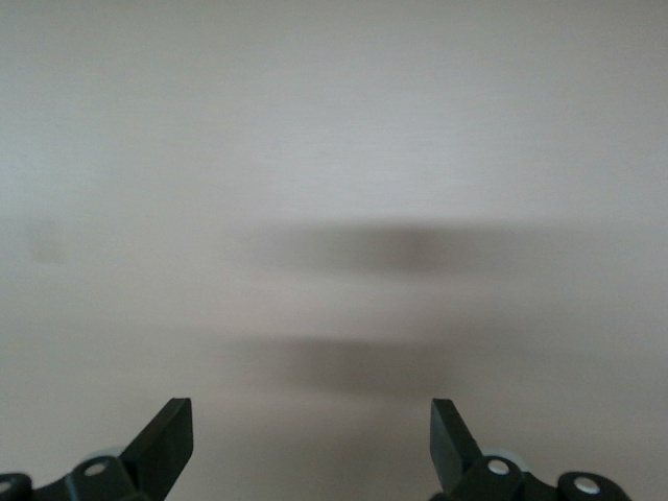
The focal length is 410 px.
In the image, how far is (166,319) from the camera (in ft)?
0.913

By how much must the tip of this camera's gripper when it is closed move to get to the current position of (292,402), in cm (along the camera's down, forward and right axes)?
(3.7, 10.9, -2.0)

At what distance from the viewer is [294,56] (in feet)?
0.781

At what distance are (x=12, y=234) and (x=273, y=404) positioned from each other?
223mm

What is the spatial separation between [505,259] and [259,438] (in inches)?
8.01

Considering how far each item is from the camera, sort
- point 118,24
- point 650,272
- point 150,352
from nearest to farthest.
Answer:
point 650,272
point 118,24
point 150,352

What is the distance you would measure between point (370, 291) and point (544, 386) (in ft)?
0.398

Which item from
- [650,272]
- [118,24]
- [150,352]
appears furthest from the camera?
[150,352]

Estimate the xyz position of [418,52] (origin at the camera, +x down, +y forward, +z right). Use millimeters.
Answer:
(-115, 228, 46)

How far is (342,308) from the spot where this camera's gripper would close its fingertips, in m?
0.099

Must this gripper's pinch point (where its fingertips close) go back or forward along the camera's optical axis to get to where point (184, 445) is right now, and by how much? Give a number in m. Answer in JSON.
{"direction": "back", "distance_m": 0.022}

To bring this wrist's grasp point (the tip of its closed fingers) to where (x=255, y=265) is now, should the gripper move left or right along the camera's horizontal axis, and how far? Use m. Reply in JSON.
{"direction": "left", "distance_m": 0.043}

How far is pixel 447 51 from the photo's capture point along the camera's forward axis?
0.225 m

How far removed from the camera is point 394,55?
0.230 meters

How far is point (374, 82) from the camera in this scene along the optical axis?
23.4 centimetres

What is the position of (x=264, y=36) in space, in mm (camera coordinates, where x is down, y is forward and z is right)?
(-130, 239, -43)

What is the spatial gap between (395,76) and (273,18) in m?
0.080

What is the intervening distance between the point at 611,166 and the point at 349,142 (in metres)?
0.147

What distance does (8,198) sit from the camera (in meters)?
0.283

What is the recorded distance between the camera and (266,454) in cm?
28.2

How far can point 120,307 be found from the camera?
0.282 metres

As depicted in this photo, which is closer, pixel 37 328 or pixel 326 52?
pixel 326 52

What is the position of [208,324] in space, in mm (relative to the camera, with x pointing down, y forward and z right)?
(47, 274, -87)

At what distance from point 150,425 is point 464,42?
0.236 meters

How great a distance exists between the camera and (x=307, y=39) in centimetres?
23.5

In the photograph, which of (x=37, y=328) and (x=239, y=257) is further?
(x=37, y=328)
